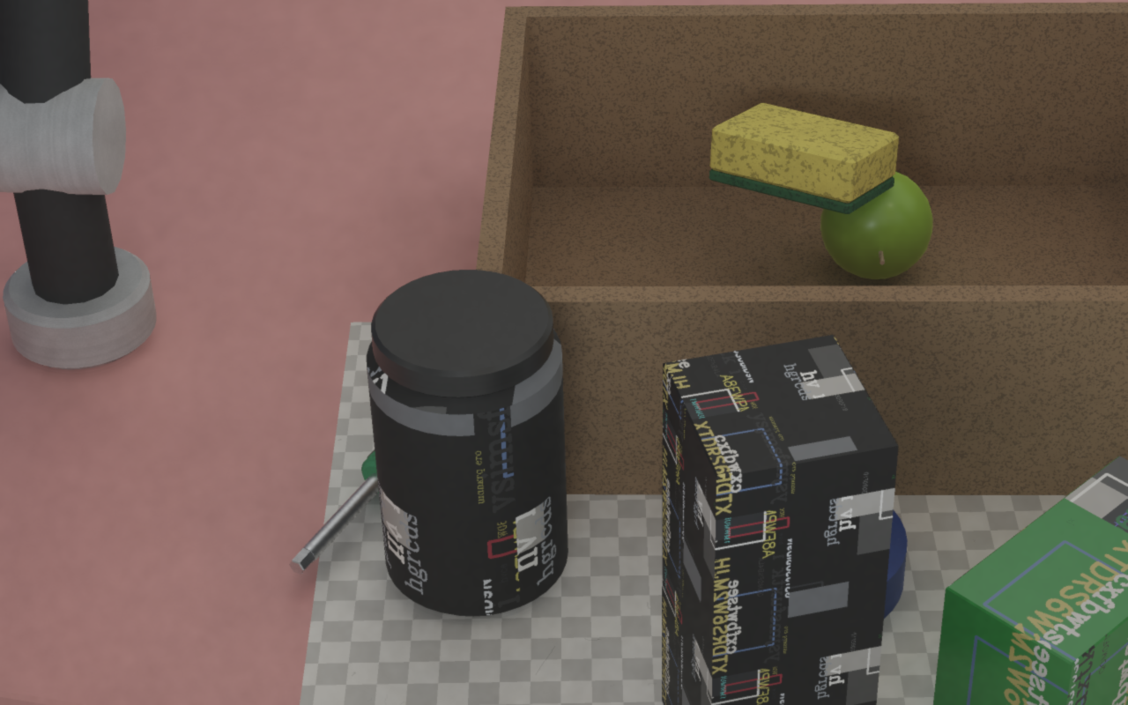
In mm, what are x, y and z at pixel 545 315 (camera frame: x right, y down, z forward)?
(-8, -17, 990)

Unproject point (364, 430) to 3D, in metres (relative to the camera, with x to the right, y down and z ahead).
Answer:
(-0.106, 0.041, 1.163)

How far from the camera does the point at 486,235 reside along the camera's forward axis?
1.092 meters

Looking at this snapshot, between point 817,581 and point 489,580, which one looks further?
point 489,580

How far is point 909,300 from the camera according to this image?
1039mm

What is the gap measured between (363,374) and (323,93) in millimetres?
313

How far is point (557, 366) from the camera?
0.991 meters

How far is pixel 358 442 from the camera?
115.4 centimetres

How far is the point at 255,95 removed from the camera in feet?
4.762

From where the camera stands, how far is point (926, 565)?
1067 millimetres

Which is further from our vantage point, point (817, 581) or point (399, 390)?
point (399, 390)

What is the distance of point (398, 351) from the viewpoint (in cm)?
97.1

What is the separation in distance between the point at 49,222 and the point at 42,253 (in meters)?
0.022

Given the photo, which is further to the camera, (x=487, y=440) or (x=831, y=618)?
(x=487, y=440)

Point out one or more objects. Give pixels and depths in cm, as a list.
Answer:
- jar (469, 441): 97.5 cm

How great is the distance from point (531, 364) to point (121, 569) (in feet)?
0.825

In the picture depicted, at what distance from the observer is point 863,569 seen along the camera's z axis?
873 millimetres

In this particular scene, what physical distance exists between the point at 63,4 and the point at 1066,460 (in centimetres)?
56.1
